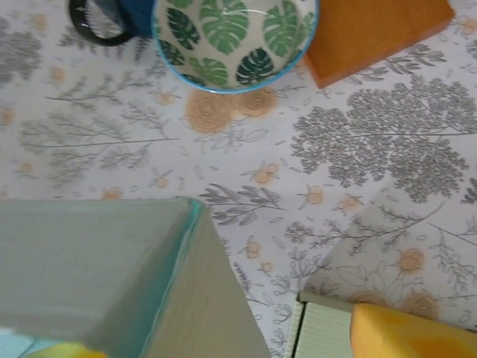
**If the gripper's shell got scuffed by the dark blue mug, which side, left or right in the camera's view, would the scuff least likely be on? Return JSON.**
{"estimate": "right"}

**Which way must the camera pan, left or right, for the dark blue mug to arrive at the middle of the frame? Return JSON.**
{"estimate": "left"}

